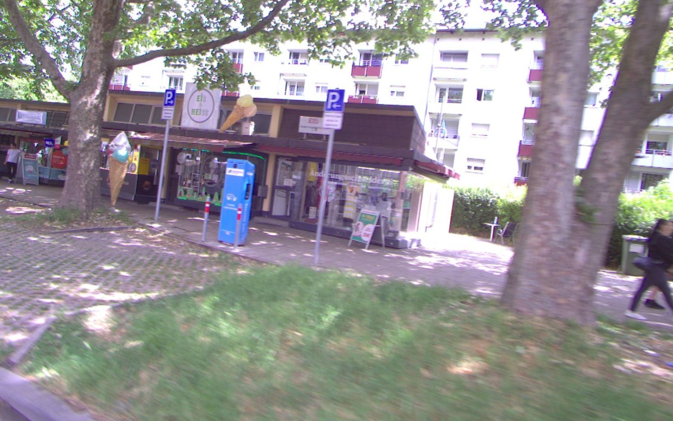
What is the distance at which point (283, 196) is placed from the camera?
49.5ft

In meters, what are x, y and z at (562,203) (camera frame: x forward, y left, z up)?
(4.45, -2.32, 0.07)

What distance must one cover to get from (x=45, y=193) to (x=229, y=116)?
28.5 feet

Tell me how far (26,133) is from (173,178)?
8345mm

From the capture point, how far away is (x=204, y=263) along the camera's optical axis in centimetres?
757

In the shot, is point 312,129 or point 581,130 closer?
point 581,130

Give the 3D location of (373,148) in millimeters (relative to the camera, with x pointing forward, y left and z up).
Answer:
(11779, -1003, 1635)

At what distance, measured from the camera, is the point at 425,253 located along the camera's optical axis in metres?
11.7

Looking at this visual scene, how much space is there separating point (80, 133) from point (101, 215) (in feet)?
6.24

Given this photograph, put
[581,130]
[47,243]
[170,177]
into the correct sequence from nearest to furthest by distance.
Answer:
[581,130]
[47,243]
[170,177]

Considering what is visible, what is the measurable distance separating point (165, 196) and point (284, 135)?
17.6ft

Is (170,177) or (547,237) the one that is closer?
(547,237)

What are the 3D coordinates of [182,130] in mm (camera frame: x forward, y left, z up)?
(15736, 5749, 2879)

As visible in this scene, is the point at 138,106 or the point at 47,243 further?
the point at 138,106

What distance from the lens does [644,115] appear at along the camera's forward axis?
4.62 meters

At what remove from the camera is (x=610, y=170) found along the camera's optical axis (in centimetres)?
457

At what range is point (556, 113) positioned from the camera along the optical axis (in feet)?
14.8

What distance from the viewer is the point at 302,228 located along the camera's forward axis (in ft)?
43.0

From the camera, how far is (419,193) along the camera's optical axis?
607 inches

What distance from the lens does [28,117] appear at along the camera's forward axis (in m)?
20.2

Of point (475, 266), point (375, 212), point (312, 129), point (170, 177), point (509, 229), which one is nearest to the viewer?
point (475, 266)

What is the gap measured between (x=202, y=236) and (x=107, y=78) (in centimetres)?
457

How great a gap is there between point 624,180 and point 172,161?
14609mm
